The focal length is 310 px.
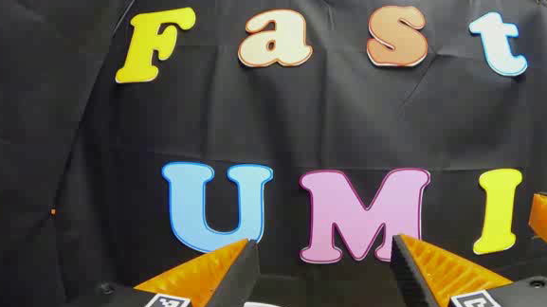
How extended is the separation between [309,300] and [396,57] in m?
0.675

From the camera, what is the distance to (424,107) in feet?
1.962

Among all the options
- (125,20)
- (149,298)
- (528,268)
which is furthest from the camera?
(125,20)

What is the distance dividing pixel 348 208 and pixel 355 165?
0.347 feet

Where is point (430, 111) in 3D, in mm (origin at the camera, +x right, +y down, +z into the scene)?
(348, -99, 595)

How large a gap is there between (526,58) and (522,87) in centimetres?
10.6

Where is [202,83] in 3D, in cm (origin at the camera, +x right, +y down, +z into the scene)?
(-17.4, -18.2, 68.7)

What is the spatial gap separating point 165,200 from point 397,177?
52.7 cm

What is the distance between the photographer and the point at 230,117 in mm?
668

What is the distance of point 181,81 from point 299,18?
341 millimetres

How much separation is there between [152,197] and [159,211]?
42 mm

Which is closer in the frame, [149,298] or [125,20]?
[149,298]

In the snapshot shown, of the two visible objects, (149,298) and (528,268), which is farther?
(528,268)

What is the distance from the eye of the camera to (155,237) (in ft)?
2.242

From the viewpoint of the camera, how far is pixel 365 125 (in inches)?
24.19

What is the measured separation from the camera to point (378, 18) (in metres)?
0.637

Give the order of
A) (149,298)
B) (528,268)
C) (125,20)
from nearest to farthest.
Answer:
(149,298) < (528,268) < (125,20)

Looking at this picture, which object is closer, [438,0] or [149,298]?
[149,298]

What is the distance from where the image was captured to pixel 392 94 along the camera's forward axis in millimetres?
612

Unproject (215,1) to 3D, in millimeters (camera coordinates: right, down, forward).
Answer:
(-174, -456, 708)

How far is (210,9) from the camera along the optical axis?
707 mm

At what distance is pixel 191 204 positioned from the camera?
66.4 centimetres

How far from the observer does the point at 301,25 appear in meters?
0.659
